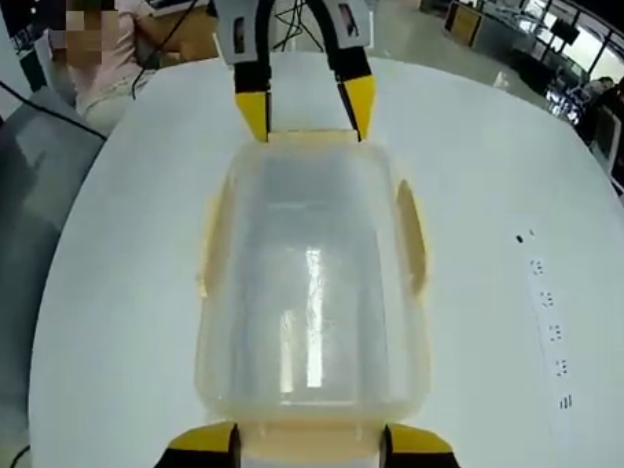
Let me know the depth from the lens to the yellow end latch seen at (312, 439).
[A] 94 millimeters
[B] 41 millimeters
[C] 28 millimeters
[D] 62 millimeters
A
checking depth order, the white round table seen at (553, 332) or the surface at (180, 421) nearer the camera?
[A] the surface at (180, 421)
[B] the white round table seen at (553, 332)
A
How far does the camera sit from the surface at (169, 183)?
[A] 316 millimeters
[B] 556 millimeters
A
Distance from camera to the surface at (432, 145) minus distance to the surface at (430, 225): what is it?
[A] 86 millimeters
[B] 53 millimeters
A
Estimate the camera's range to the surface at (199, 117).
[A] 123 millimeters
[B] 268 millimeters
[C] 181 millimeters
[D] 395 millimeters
D
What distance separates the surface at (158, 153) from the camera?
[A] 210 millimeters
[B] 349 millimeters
B
